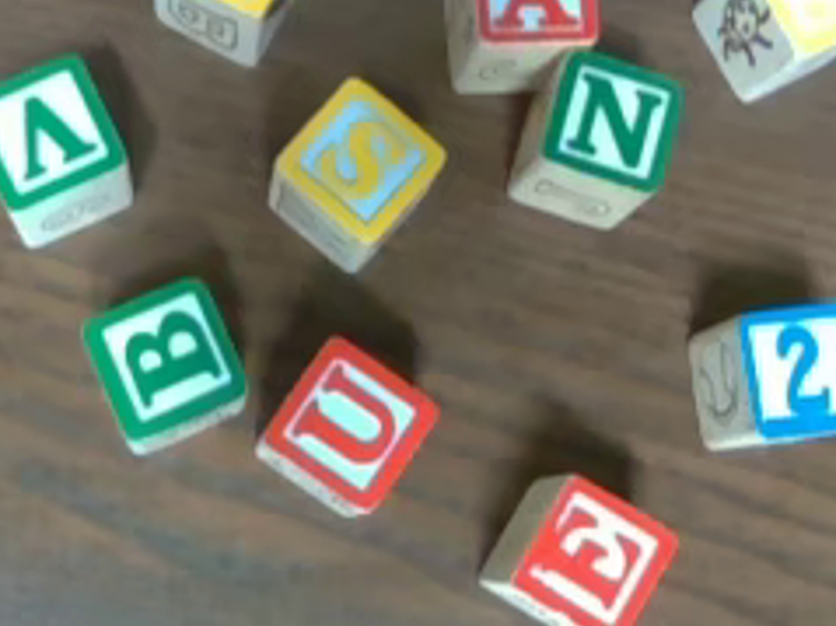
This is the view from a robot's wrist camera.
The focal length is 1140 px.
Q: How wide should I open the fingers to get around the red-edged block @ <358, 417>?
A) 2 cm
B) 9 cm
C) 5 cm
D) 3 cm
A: D
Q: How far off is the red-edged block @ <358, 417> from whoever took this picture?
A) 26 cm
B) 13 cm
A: A
